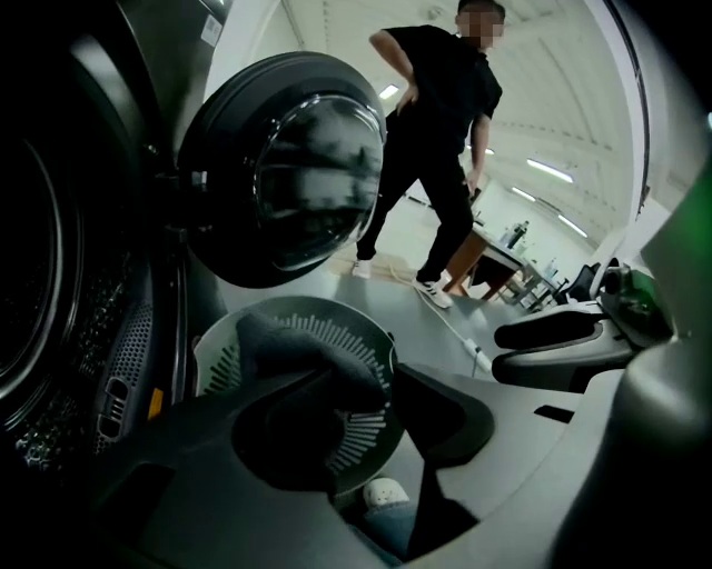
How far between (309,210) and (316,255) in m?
0.096

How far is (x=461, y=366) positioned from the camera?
675mm

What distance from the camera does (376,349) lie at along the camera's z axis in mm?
351

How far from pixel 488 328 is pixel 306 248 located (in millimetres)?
1280

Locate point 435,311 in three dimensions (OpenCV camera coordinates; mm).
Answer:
(434, 158, 920)

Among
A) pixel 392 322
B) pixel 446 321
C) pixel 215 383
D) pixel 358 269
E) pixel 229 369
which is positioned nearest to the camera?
pixel 215 383

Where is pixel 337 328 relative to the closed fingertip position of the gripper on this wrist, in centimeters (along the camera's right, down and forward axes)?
(-6.1, 4.9, 27.3)

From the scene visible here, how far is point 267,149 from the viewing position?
0.475ft

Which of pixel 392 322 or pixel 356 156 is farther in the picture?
pixel 392 322

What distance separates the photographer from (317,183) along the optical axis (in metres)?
0.243

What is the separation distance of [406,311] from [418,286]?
0.244 m

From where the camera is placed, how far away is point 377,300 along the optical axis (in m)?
0.828

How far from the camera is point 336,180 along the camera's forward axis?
27.5cm

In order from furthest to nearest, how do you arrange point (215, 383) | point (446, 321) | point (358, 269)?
point (358, 269) → point (446, 321) → point (215, 383)

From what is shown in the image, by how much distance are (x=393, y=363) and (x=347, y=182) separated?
0.375 m

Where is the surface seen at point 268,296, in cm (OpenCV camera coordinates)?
(-36.0, 4.6, 61.5)

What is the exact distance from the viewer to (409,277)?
4.185 feet

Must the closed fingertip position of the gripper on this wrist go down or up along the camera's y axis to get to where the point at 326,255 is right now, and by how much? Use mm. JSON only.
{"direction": "up", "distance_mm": 118}

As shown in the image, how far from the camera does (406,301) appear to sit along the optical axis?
900 mm

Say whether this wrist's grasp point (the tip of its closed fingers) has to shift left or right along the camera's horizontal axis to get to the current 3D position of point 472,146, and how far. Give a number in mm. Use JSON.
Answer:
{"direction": "right", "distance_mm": 523}

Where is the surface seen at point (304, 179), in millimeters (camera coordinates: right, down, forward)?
(-82, -154, 217)

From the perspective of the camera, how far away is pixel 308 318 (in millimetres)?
368

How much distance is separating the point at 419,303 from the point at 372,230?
0.498 m

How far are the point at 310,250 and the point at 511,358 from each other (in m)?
0.324

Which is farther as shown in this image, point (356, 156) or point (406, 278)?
point (406, 278)

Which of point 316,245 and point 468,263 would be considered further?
point 468,263

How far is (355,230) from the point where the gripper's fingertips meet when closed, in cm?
36.7
